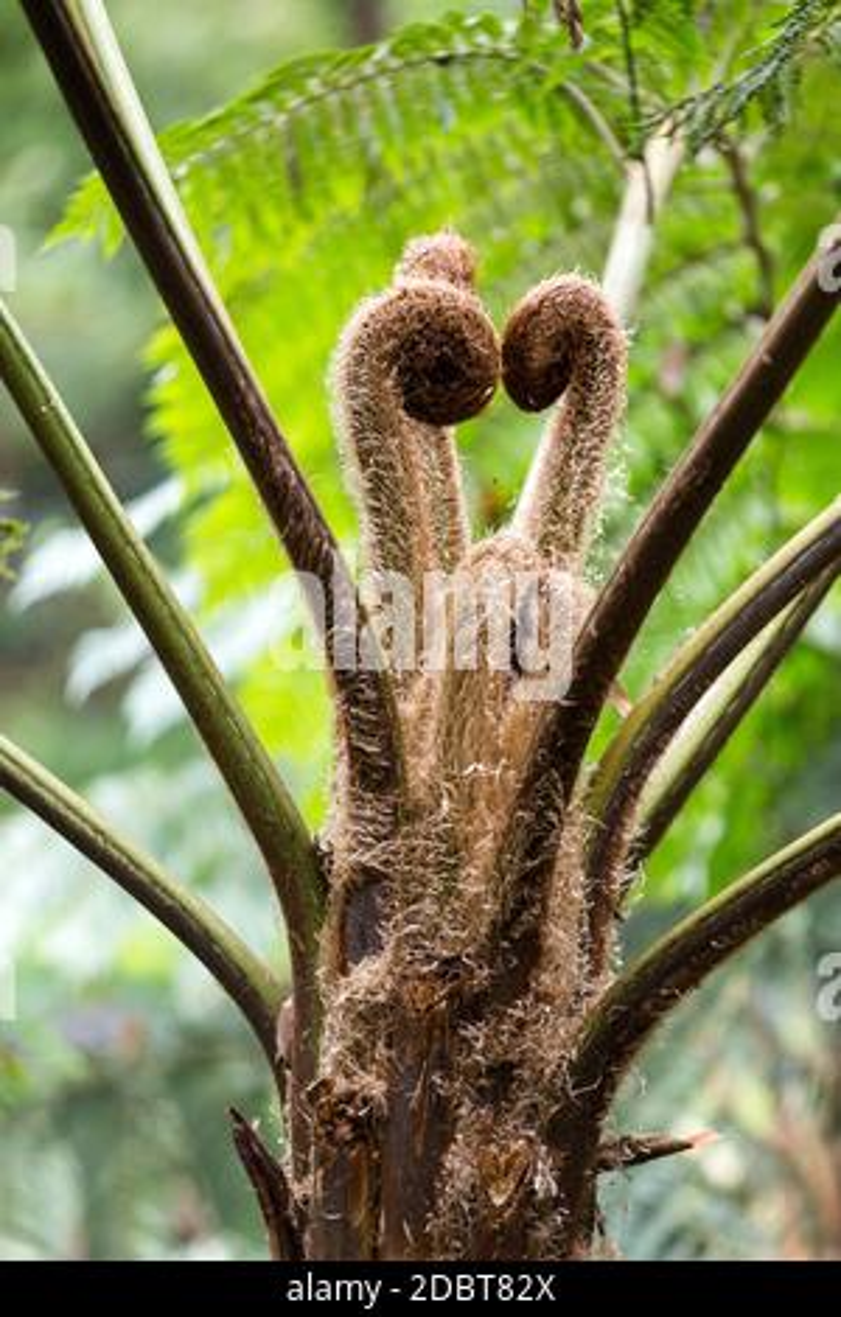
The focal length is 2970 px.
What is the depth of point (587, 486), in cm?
166.0
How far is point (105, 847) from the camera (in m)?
1.576
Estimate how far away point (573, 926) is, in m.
1.583
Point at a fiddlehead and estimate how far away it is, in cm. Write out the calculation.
Pixel: (416, 407)
Edge pixels: (416, 603), (433, 236)
Size in the image = √((433 - 416)² + (603 - 236)²) = 367 px
True size ≈ 20.0 cm
Depth = focal length · true size / size in the image = 2970 · 20.0 / 367 = 161.9 cm
